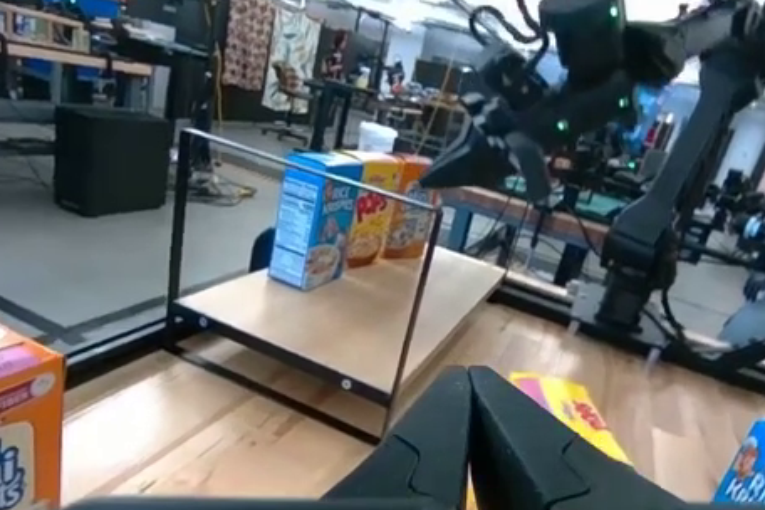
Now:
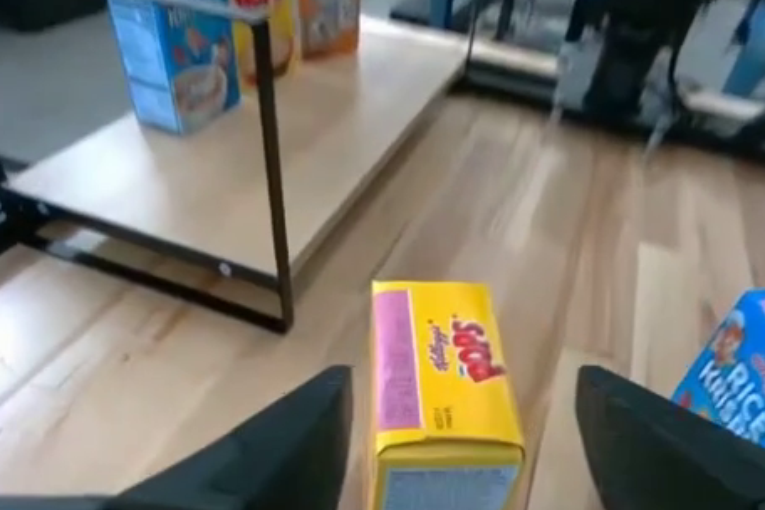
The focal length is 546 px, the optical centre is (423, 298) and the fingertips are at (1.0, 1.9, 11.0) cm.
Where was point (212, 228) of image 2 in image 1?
[333, 355]
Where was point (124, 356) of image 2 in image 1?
[252, 442]
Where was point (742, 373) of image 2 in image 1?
[760, 479]
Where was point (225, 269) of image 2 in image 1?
[347, 384]
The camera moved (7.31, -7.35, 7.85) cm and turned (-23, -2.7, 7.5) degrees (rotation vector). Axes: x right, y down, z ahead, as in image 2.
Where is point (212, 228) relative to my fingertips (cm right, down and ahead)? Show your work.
In image 1: (333, 355)
Lens distortion: small
Corrected for the turn = (333, 355) rotated by (23, 2.7, -7.5) degrees = (350, 142)
Parallax in x = 350 - 212 = 138 px
Pixels from centre = 350 - 423 = -73 px
Depth = (focal length · move right - pixels from centre · move ahead) / parallax = (546 · 7.31 - (-73) · 7.85) / 138 = (3991.26 - (-573.05)) / 138 = 4564.31 / 138 = 33.1 cm
Right of the camera = (x - centre x) · depth / focal length = (212 - 423) · 33.1 / 546 = -12.8 cm
Down from the camera = (y - centre y) · depth / focal length = (228 - 298) · 33.1 / 546 = -4.2 cm
From the fingertips = (right, down, depth) - fingertips = (-12.8, -4.2, 33.1) - (1.0, 1.9, 11.0) = (-13.8, -6.1, 22.1) cm
Between the fingers? no
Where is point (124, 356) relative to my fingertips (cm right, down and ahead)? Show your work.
In image 1: (252, 442)
Lens distortion: small
Corrected for the turn = (252, 442) rotated by (23, 2.7, -7.5) degrees = (290, 238)
Parallax in x = 290 - 124 = 166 px
Pixels from centre = 290 - 423 = -133 px
Depth = (focal length · move right - pixels from centre · move ahead) / parallax = (546 · 7.31 - (-133) · 7.85) / 166 = (3991.26 - (-1044.05)) / 166 = 5035.31 / 166 = 30.3 cm
Right of the camera = (x - centre x) · depth / focal length = (124 - 423) · 30.3 / 546 = -16.6 cm
Down from the camera = (y - centre y) · depth / focal length = (356 - 298) · 30.3 / 546 = 3.2 cm
From the fingertips = (right, down, depth) - fingertips = (-16.6, 3.2, 30.3) - (1.0, 1.9, 11.0) = (-17.6, 1.3, 19.3) cm
Between the fingers? no
